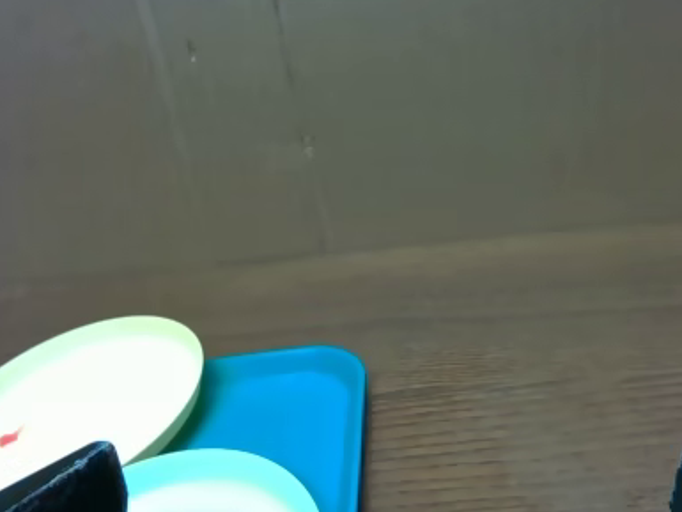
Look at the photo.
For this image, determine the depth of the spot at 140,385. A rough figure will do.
46 centimeters.
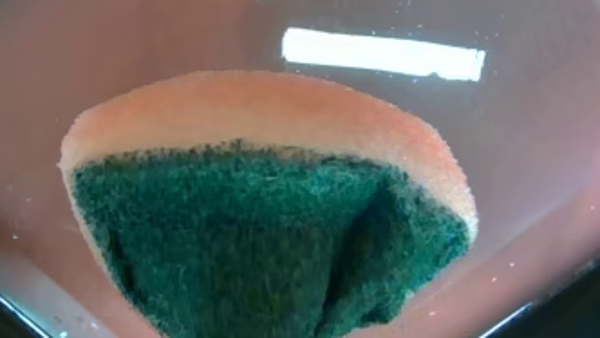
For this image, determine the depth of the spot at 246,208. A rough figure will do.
7 centimeters.
